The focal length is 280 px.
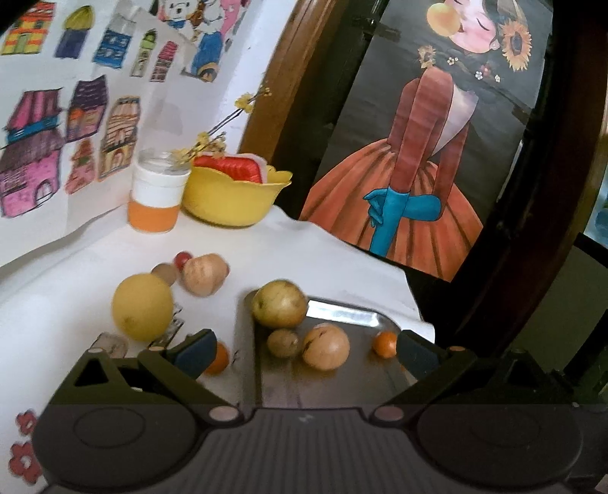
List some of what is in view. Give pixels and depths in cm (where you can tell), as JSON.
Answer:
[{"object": "tan fruit", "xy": [326, 346], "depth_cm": 25.4}, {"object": "yellow bowl", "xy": [231, 201], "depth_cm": 41.1}, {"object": "tray", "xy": [342, 315], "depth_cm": 35.1}, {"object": "large yellow fruit", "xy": [142, 307], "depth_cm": 18.7}, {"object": "orange", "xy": [219, 359]}, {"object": "white-and-orange jar", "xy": [155, 198], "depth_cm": 33.0}]

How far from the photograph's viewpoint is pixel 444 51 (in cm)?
59.4

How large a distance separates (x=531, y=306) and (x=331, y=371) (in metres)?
0.751

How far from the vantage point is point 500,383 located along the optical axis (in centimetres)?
6.2

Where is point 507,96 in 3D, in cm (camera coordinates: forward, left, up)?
(62.8, -66.9, 55.6)

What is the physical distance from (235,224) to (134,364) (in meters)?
0.386

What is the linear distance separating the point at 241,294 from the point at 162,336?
0.391ft

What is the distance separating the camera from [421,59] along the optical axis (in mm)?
616

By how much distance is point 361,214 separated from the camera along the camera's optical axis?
844 mm

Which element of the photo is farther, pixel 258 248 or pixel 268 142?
pixel 268 142

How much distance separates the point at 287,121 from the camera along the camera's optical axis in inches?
21.81

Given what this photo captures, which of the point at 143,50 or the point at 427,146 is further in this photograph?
the point at 427,146

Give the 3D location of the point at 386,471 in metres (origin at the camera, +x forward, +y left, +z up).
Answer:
(0.040, -0.015, -0.038)

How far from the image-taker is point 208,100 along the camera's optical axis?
45.2cm

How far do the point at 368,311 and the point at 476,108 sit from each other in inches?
30.36

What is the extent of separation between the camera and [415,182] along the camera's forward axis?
2.586 ft

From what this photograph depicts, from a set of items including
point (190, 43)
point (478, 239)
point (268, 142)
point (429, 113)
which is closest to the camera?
point (190, 43)

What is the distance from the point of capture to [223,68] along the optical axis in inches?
17.05
